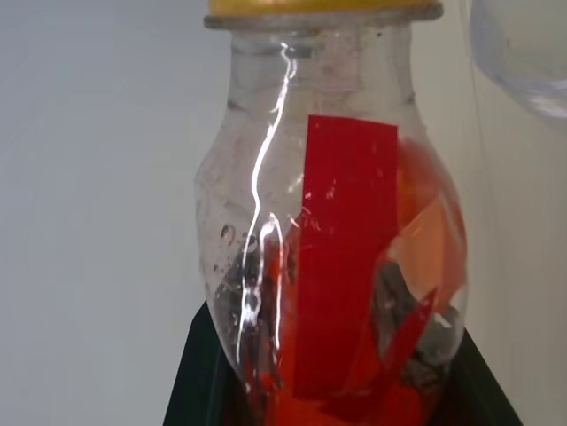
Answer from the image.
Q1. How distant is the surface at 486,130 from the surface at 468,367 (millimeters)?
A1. It's about 274 millimeters.

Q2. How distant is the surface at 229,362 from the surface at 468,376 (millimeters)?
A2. It's about 44 millimeters.

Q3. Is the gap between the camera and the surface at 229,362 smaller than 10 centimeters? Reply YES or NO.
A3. YES.

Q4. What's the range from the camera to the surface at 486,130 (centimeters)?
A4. About 28.5 centimeters.

